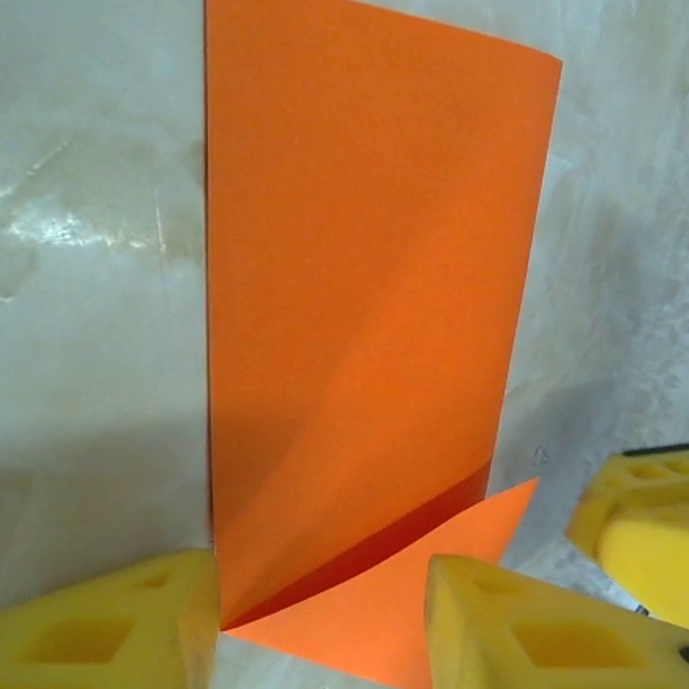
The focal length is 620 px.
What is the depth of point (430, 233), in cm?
12.4
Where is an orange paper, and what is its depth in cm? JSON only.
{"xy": [378, 138], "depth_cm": 10.4}
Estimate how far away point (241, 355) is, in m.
0.09
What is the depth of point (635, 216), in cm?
23.0
